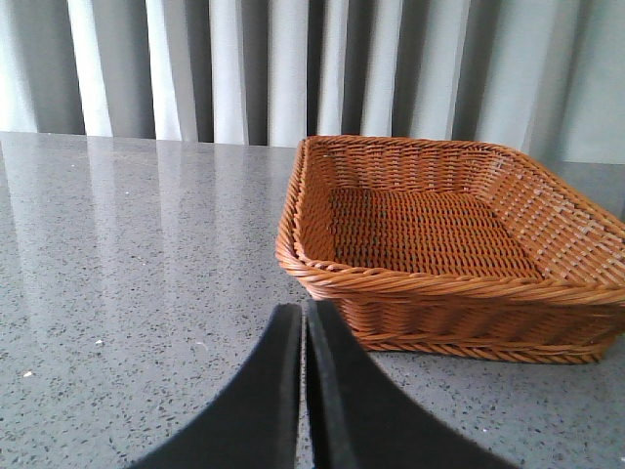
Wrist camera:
What's the depth to the point at (384, 246)? Use a full sentence.
The point at (384, 246) is at a depth of 434 millimeters.
If I'm looking through this camera, how far away is the point at (262, 310)? Use a full sentence.
The distance between the lens and the point at (262, 310) is 356 millimeters.
Measure the straight-line distance from the point at (226, 342) to the point at (404, 297). Use a full sentence.
The direct distance between the point at (226, 342) and the point at (404, 297) works out to 126 millimeters.
